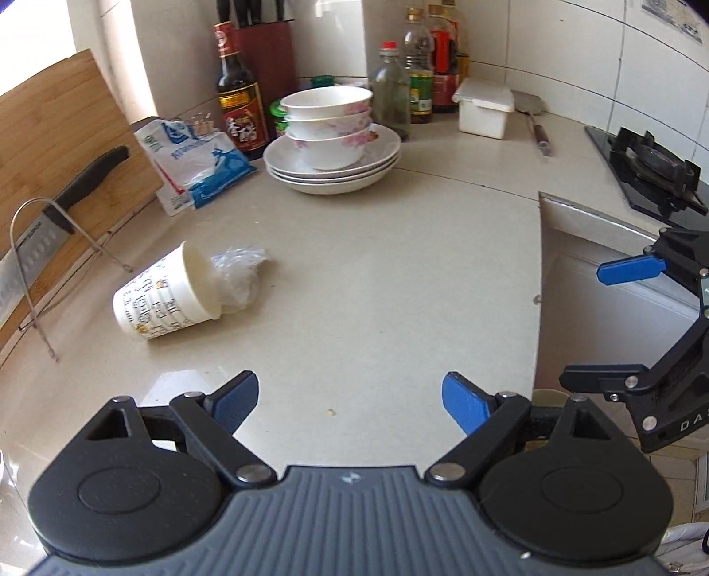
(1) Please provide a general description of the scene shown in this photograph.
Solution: The photograph shows a kitchen counter with various household items, viewed from behind a dark robotic gripper with blue pads. Dishes, bottles and packaging are gathered towards the back, while much of the middle of the counter is clear. A wooden board stands on the left, and part of a stove is visible on the right.
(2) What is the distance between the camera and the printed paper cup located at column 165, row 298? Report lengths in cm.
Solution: 23 centimetres
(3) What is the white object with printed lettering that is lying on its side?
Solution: It is a paper cup.
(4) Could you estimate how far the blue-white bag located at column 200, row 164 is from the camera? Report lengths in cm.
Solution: 39 centimetres
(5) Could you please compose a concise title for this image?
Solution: Robotic Gripper at a Kitchen Counter.
